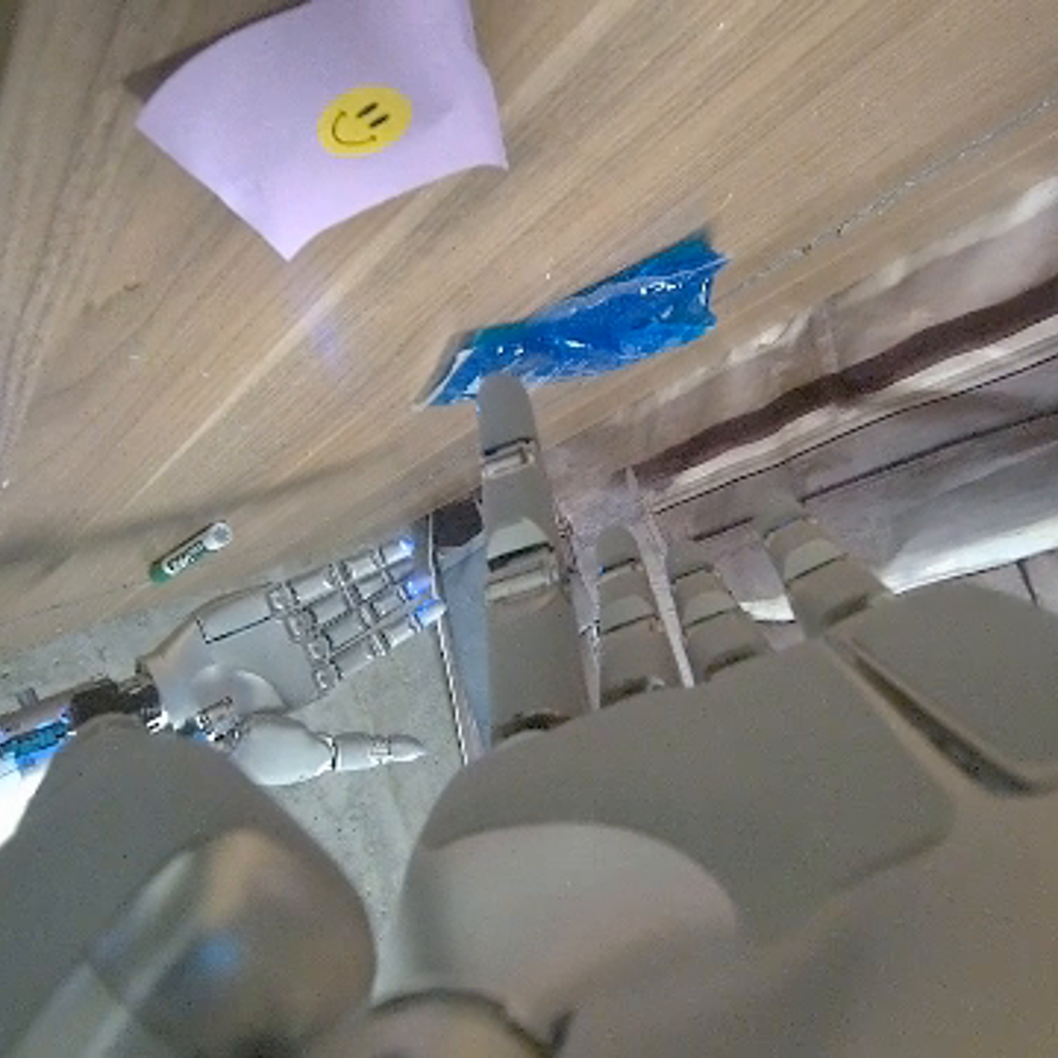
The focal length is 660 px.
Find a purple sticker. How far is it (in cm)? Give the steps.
Pixel: (327, 119)
Edges: (191, 174), (475, 53)
Apparent size = √((475 − 191)² + (174 − 53)²) = 309 px
Actual size ≈ 7.4 cm
Depth = focal length × actual size / apparent size = 660 × 7.4 / 309 = 15.8 cm
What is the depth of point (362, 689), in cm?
112.8
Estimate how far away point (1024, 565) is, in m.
0.639
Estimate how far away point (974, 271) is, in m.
0.648
